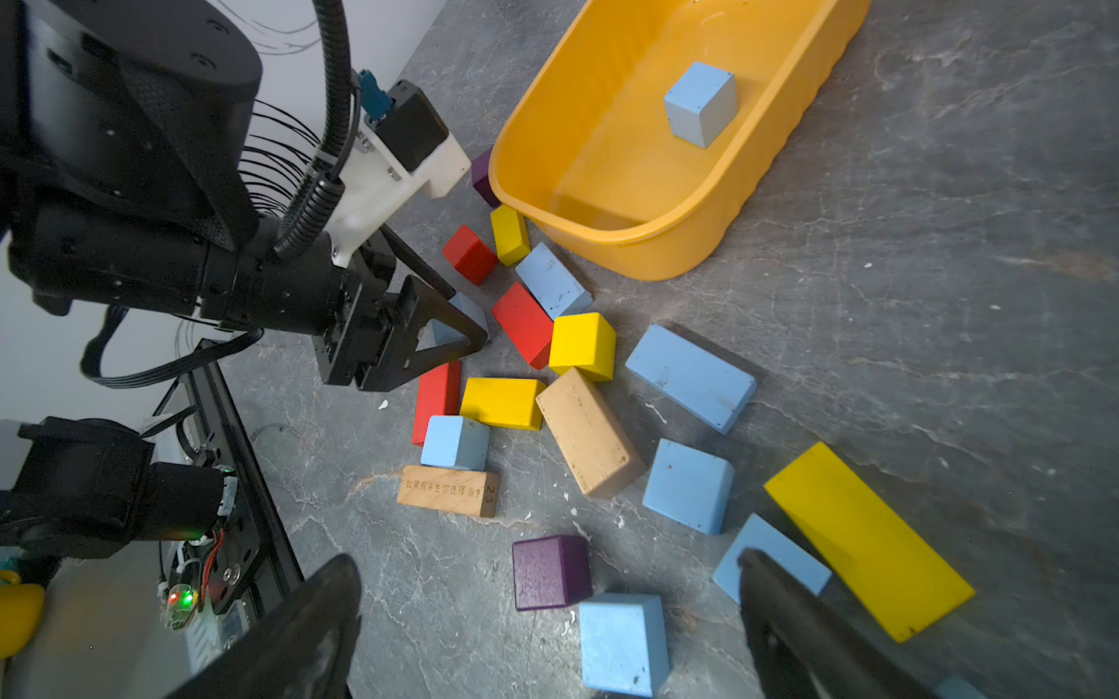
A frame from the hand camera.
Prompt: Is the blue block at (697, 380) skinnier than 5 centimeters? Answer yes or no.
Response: Yes

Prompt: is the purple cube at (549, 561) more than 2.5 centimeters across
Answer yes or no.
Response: Yes

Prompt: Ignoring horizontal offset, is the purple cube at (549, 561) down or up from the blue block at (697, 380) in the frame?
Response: Down

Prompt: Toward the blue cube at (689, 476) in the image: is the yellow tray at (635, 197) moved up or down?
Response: Down

